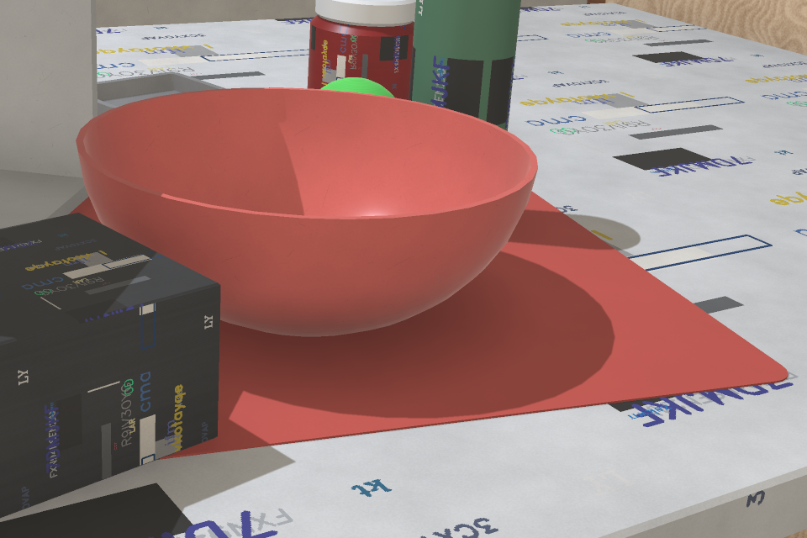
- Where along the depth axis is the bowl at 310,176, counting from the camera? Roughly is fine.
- 65 centimetres or so.
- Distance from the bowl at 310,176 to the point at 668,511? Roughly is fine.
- I'd say 28 centimetres.
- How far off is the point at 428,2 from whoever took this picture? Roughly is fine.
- Somewhere near 64 centimetres.
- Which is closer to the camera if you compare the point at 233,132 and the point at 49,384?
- the point at 49,384
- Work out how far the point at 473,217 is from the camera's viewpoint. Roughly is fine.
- It's roughly 50 centimetres from the lens.
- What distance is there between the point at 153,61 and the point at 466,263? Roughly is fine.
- Looks like 56 centimetres.
